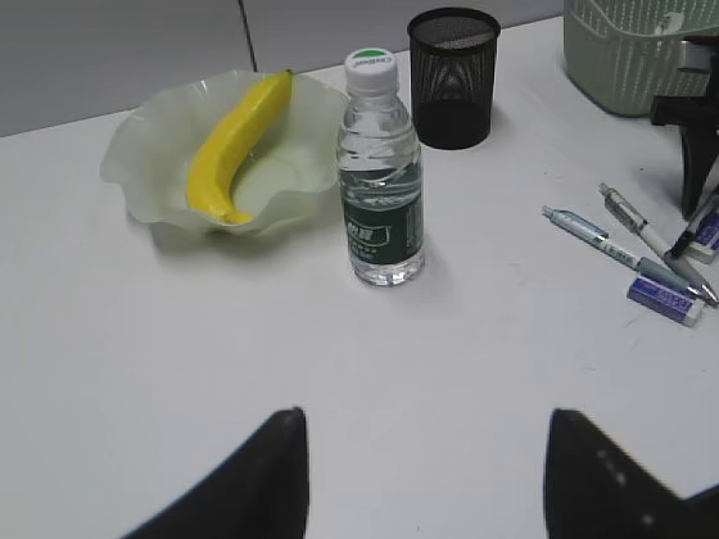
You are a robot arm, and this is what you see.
Prompt: If a visual-servo error is the bottle at (378, 146)'s pixel position minus the blue-and-white eraser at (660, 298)'s, does the x part of that error point left or right?
[A] left
[B] right
Response: A

Prompt: Want the blue-and-white eraser farther from the image centre? Push it from which side, left or right?
[A] right
[B] left
Response: B

